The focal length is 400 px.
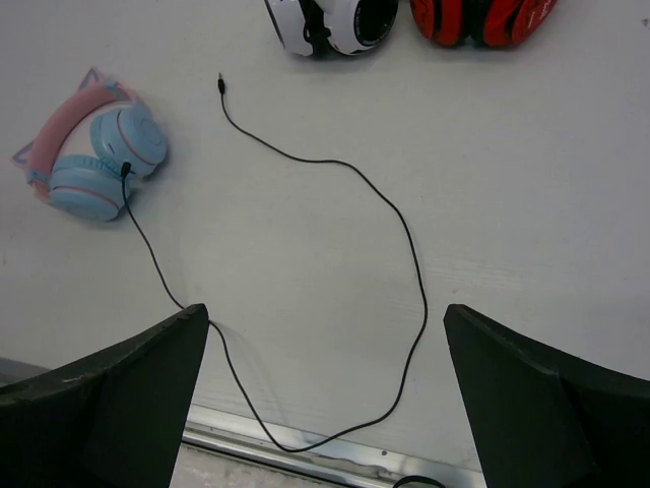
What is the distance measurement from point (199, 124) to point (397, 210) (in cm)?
27.8

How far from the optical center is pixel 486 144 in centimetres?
40.3

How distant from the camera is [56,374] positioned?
8.4 cm

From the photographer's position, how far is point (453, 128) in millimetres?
417

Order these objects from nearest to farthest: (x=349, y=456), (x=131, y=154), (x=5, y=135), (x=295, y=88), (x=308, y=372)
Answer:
(x=349, y=456)
(x=308, y=372)
(x=131, y=154)
(x=295, y=88)
(x=5, y=135)

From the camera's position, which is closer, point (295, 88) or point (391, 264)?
point (391, 264)

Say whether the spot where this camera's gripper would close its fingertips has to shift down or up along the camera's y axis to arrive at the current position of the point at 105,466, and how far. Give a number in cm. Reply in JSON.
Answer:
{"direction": "down", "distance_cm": 2.2}

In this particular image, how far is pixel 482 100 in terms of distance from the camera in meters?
0.42

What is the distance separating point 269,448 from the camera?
1.225 feet

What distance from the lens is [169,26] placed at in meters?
0.56

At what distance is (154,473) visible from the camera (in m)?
0.10

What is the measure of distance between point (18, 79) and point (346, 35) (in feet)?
1.77

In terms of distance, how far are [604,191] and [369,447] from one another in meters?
0.32

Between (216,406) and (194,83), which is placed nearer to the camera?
(216,406)

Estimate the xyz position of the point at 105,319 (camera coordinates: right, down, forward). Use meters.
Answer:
(-0.260, 0.084, 0.457)

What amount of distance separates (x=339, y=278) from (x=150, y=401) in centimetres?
30.6

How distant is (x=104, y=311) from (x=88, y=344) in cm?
3.9

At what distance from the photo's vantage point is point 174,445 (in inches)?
4.58

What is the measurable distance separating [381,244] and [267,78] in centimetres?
26.1

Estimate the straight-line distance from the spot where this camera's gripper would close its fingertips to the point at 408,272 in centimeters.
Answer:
25.1

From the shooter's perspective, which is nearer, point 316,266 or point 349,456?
point 349,456

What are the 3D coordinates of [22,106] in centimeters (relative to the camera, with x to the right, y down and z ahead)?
(-46.3, -21.1, 59.5)

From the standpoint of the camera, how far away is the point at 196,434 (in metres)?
0.39

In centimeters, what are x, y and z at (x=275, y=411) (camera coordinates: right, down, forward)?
(-5.2, 15.8, 38.2)

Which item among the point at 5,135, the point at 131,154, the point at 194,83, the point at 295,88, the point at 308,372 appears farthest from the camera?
the point at 5,135

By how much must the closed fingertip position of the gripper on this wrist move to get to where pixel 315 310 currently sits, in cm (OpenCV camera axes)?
(-1.3, 4.0, 25.1)

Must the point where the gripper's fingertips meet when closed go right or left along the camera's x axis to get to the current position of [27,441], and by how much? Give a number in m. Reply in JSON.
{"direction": "left", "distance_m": 0.044}
